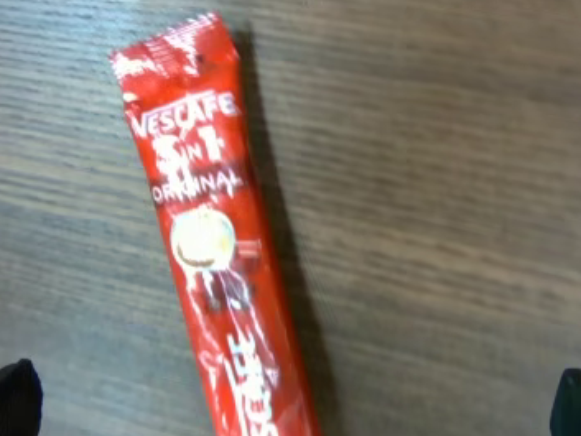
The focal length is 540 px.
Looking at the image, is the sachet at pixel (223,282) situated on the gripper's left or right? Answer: To line up with the sachet at pixel (223,282), the gripper must shift left.
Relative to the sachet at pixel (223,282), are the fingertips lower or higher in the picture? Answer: The fingertips are lower in the picture.
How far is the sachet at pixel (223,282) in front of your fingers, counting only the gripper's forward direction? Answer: Projected onto the approach axis, the distance from the fingertips to the sachet at pixel (223,282) comes to 4.4 cm.
